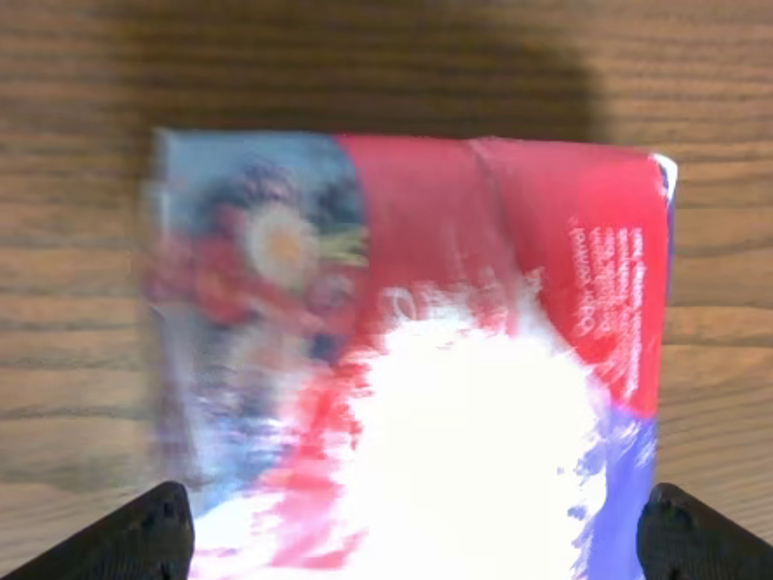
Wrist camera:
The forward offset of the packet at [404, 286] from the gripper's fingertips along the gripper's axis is 0.035 metres.
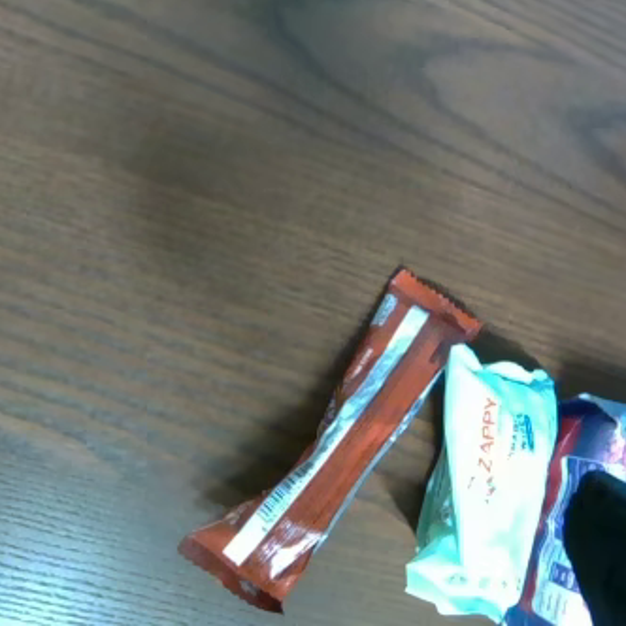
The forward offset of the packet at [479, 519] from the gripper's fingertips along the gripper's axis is 0.122 metres.
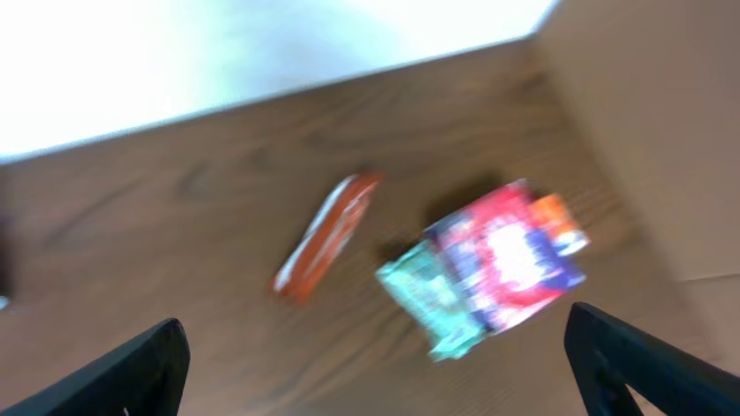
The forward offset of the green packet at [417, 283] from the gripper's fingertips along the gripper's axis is 0.258 metres.
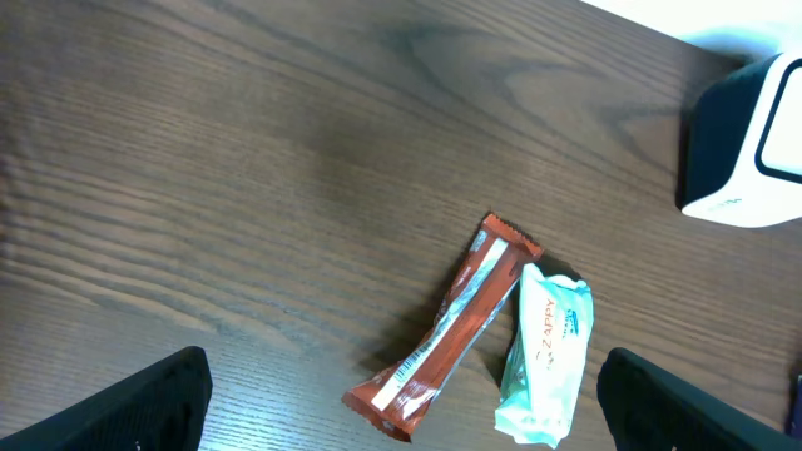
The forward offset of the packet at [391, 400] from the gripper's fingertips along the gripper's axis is 0.109 metres.
